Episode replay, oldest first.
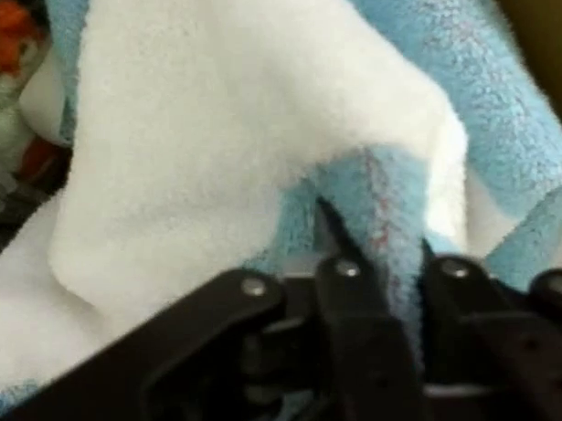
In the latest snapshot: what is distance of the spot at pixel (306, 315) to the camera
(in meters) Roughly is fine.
0.11 m

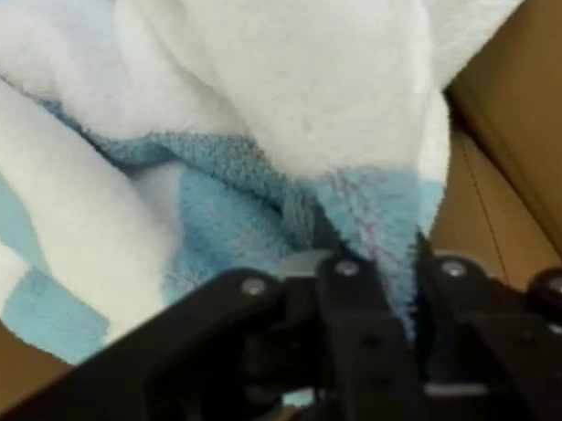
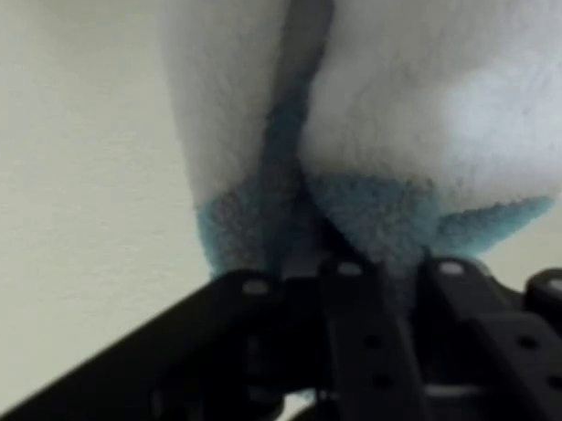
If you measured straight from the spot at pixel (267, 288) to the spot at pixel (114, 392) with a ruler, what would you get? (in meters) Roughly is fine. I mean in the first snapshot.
0.04 m

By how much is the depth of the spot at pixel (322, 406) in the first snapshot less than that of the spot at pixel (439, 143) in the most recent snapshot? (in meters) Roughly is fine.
0.04 m

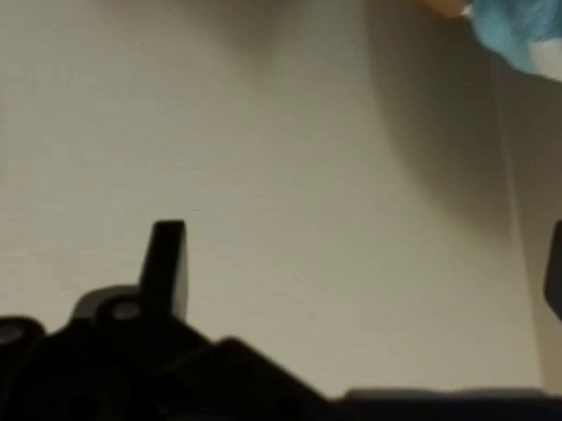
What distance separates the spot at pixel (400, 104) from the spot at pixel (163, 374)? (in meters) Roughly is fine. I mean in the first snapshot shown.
0.07 m

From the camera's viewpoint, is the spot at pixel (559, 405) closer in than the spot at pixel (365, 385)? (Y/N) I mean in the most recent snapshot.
Y

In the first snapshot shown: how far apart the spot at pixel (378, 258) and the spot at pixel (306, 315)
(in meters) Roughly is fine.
0.03 m

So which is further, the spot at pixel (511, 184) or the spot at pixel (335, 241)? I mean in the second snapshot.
the spot at pixel (511, 184)

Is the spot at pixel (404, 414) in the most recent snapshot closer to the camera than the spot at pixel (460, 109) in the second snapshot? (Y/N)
Y

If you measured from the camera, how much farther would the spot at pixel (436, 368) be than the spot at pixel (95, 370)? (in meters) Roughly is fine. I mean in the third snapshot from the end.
0.03 m

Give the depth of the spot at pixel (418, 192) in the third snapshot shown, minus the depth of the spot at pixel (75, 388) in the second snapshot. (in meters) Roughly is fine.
0.04 m

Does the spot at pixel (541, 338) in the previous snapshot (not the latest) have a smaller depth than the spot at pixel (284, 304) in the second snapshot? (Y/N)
Y

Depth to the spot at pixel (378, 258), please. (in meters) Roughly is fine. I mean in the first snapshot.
0.13 m

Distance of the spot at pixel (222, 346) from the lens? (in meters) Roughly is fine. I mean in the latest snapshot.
0.10 m

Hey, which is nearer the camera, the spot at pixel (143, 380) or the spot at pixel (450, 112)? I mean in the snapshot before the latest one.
the spot at pixel (143, 380)

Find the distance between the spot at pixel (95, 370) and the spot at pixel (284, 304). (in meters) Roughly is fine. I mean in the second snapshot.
0.04 m

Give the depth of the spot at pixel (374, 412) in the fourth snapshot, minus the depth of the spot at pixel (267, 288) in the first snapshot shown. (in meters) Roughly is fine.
-0.03 m

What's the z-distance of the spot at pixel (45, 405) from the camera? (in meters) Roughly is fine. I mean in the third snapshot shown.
0.09 m

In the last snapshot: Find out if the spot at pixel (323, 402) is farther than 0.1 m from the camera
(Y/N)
N

